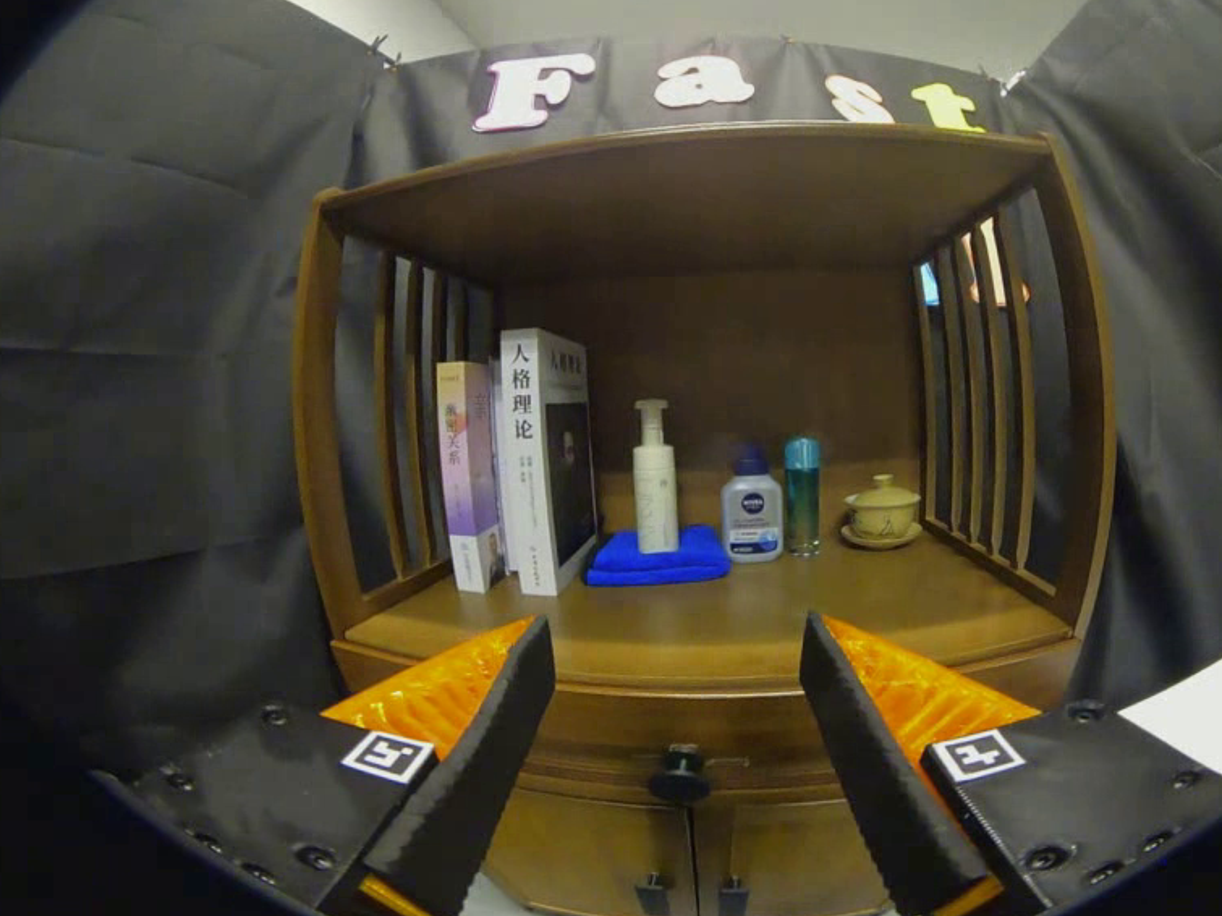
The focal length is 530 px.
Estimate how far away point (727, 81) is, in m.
1.133
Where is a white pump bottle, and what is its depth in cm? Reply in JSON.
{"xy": [649, 455], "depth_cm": 53.2}
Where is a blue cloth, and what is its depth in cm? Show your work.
Position in the image: (700, 560)
Opposite edges: (593, 562), (722, 551)
Span in the image = sqrt((722 - 593)^2 + (562 - 551)^2) = 129 px
Physical span: about 12.2 cm
Distance from the camera = focal length * physical span / span in the image = 530 * 12.2 / 129 = 50.1 cm
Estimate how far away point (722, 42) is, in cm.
117.7
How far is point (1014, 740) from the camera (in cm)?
6.2
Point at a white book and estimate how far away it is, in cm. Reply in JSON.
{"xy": [549, 463], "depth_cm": 45.2}
